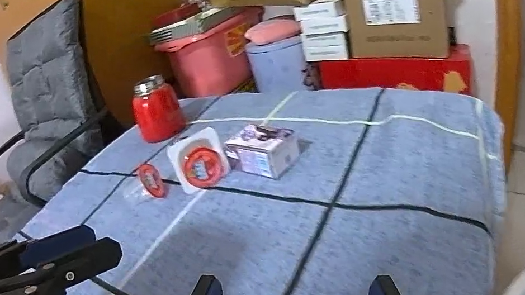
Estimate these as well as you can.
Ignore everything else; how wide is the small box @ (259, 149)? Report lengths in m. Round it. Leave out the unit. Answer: 0.09
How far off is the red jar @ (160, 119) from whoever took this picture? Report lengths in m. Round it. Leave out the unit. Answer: 0.53
